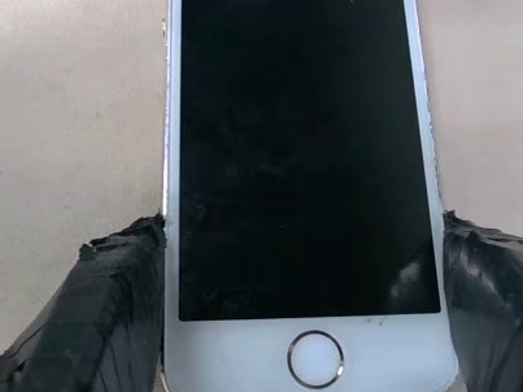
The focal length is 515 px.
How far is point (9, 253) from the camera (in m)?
0.107
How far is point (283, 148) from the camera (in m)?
0.106
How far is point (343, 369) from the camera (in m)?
0.095
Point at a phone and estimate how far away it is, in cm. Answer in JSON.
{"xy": [300, 139], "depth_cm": 10.6}
